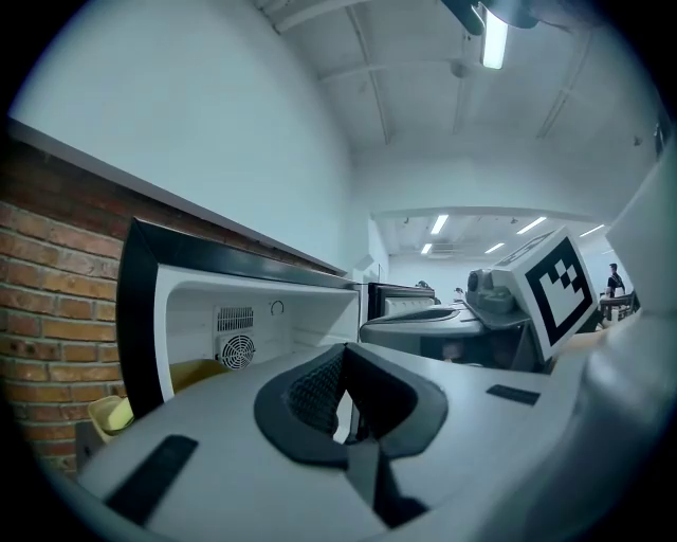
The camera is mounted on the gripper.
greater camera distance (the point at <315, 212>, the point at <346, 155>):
The point at <346, 155>
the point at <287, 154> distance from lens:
75.6 cm
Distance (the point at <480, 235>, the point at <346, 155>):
422.1 cm
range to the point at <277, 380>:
6.2 cm
